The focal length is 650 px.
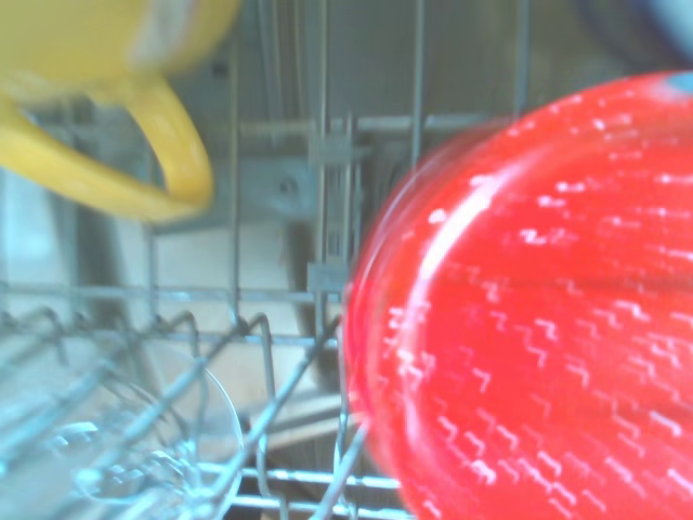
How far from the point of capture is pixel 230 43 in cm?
22.9

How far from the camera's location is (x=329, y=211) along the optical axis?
0.761 feet

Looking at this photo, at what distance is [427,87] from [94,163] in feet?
0.356

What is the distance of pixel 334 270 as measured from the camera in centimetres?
22.8

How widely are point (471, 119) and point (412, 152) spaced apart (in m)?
0.023

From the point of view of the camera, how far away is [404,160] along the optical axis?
0.742ft

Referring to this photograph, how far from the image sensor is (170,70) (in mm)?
198

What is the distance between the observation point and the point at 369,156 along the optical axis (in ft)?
0.740

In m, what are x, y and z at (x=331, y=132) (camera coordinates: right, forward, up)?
(-0.008, 0.226, 0.046)

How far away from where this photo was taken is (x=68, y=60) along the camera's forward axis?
156 mm

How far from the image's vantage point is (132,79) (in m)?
0.187

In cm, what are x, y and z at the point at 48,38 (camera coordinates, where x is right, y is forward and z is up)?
(-6.9, 14.6, 5.0)

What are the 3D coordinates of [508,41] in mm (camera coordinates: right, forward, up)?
(50, 213, 72)

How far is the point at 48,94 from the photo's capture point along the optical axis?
0.157 metres
